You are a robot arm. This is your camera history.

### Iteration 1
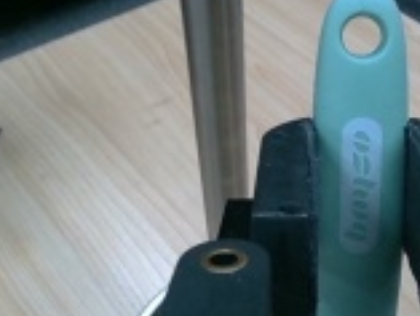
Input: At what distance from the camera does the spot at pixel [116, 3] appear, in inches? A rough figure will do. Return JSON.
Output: {"value_in": 70}
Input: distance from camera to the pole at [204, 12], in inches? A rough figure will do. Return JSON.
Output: {"value_in": 7}
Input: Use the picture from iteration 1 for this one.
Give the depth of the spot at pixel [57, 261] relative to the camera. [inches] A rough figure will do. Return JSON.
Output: {"value_in": 17}
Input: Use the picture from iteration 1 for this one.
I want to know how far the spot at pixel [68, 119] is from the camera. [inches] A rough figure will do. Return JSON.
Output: {"value_in": 21}

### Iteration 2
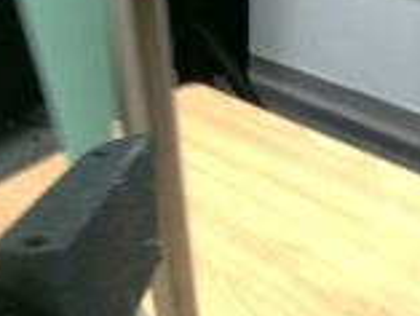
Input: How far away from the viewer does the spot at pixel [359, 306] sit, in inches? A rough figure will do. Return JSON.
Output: {"value_in": 19}
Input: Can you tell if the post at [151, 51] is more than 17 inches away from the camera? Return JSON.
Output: {"value": false}
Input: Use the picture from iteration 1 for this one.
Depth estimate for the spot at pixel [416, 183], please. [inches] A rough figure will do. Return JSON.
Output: {"value_in": 4}
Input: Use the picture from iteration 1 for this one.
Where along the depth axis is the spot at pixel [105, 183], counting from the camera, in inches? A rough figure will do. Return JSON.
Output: {"value_in": 19}
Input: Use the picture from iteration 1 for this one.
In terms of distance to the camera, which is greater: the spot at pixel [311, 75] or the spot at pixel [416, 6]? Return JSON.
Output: {"value": "spot at pixel [416, 6]"}
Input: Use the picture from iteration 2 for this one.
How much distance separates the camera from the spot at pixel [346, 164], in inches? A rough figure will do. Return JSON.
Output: {"value_in": 25}
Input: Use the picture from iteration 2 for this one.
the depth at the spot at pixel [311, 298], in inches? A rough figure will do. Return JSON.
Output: {"value_in": 19}
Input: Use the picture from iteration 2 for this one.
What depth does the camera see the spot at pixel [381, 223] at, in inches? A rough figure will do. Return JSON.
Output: {"value_in": 22}
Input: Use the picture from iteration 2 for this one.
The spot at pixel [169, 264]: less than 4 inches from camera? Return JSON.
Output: {"value": false}
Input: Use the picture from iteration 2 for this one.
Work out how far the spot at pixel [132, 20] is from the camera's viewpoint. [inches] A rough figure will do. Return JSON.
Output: {"value_in": 7}
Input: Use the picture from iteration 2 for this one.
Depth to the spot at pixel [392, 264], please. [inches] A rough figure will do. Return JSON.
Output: {"value_in": 20}
